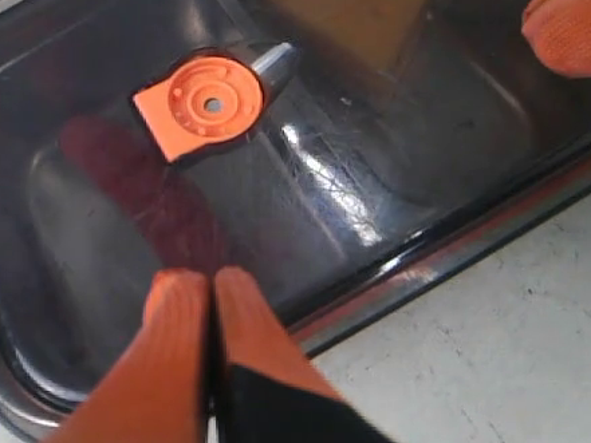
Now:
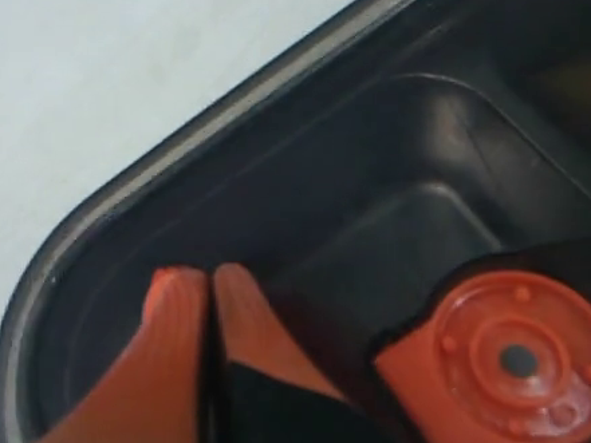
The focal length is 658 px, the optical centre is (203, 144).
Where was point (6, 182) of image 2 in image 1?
out of view
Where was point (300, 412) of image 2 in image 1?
on the gripper
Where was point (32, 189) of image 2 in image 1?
out of view
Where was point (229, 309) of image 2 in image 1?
on the gripper
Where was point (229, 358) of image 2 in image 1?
on the gripper
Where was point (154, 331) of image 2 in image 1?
on the gripper
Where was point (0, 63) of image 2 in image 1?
out of view
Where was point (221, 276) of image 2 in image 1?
on the gripper
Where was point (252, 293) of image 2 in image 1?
on the gripper
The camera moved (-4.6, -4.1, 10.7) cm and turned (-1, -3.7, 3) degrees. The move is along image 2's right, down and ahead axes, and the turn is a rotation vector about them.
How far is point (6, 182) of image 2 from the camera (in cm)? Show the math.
Same point in image 1: out of view, so can't triangulate
Estimated depth ≈ 23.5 cm
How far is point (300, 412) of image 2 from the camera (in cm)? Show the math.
Same point in image 1: it moves with the camera, so can't triangulate
Estimated depth ≈ 7.3 cm
